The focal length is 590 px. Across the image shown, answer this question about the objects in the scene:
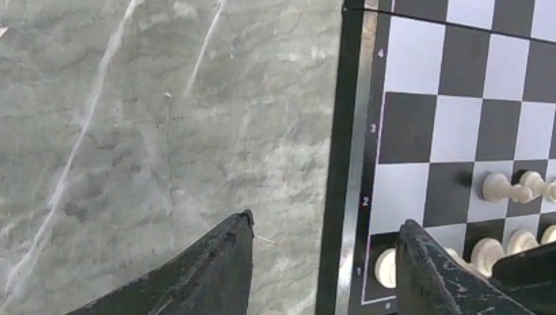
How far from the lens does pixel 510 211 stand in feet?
1.004

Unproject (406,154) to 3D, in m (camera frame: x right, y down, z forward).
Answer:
(0.058, -0.002, 0.259)

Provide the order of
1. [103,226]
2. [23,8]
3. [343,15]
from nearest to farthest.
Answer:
[23,8], [103,226], [343,15]

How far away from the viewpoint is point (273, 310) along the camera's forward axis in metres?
0.258

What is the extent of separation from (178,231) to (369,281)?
9.0 centimetres

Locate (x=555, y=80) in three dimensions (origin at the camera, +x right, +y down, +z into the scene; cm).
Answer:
(15.3, -4.2, 30.7)

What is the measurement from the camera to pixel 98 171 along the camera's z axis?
0.209m

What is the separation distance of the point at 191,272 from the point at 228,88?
0.133 metres

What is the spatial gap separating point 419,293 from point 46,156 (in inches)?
5.72

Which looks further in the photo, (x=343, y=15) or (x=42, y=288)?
(x=343, y=15)

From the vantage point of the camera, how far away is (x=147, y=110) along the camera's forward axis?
21.4 cm

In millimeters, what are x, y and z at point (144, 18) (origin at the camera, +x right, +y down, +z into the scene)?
(-45, -48, 207)

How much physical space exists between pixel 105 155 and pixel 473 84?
0.559 feet

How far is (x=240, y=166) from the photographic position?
0.777 feet

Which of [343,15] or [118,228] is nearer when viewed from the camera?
[118,228]

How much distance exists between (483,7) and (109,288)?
0.203m

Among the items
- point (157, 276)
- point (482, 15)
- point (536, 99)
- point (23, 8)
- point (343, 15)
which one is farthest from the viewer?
point (536, 99)

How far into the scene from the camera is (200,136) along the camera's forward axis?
0.740ft

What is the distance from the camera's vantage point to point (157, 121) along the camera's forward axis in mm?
217

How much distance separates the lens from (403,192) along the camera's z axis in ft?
0.863

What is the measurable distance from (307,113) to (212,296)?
156 mm

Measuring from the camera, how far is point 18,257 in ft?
0.659
